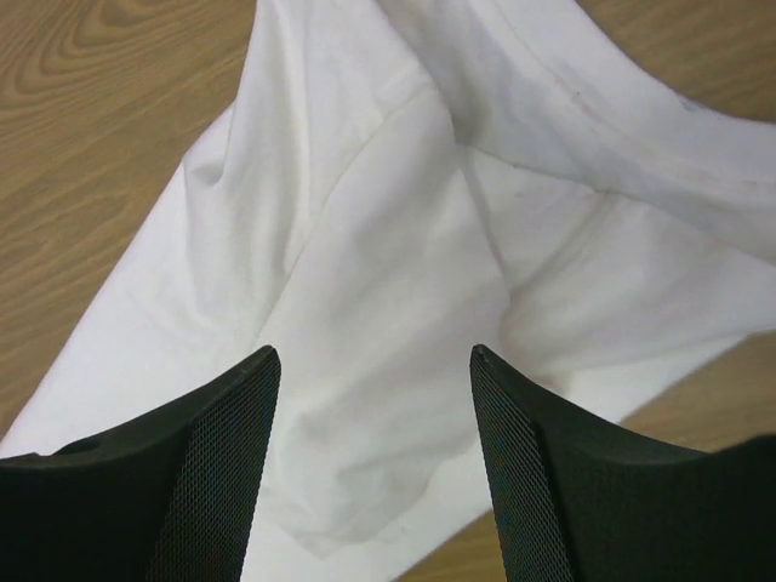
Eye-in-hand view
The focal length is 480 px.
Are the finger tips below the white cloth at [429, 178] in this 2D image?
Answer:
yes
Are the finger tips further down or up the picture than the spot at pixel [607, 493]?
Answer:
up
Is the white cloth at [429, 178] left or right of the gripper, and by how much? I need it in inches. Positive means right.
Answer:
+0.9
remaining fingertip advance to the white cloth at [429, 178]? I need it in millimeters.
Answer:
92
